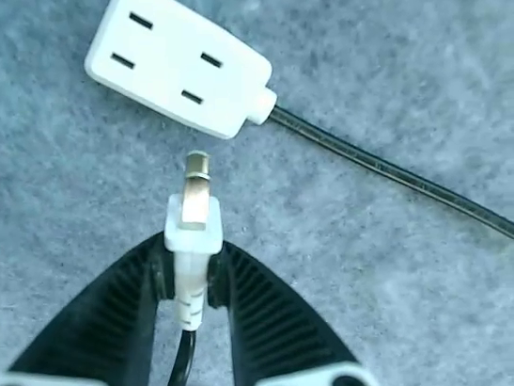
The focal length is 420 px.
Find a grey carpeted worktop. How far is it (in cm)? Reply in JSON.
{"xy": [7, 229], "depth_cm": 15.8}
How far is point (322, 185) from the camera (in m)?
0.154
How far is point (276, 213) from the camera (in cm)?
15.8
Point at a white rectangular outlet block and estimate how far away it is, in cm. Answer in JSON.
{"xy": [177, 59], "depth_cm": 11.8}
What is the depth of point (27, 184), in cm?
15.2
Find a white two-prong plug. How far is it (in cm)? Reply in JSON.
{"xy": [192, 229], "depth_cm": 11.4}
